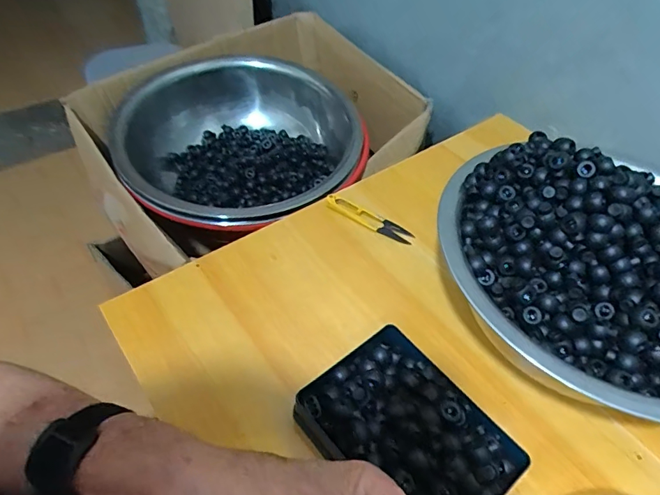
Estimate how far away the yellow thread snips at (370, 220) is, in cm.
51.0
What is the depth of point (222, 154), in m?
0.61
